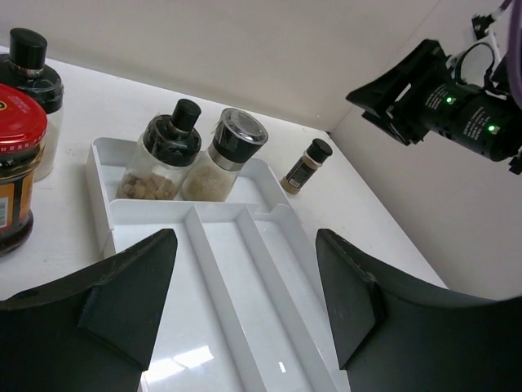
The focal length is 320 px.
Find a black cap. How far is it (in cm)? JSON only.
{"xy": [28, 46], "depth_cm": 25.2}
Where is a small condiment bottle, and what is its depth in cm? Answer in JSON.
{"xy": [316, 154], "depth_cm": 53.6}
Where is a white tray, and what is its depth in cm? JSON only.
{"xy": [213, 345], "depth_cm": 31.3}
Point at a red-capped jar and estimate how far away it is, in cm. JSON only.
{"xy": [22, 118], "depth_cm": 20.8}
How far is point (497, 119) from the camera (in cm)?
29.9
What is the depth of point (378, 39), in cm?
76.1
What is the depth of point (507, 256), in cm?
64.1
